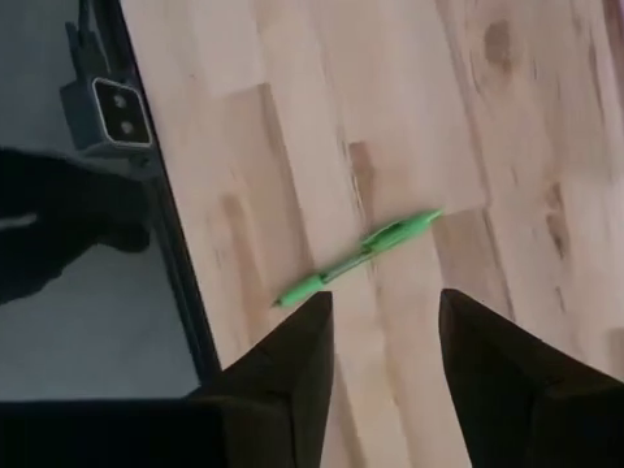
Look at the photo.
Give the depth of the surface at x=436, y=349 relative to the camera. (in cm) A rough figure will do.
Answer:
30 cm.
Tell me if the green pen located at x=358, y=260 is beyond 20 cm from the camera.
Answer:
Yes.
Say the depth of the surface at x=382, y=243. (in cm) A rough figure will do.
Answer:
29 cm.
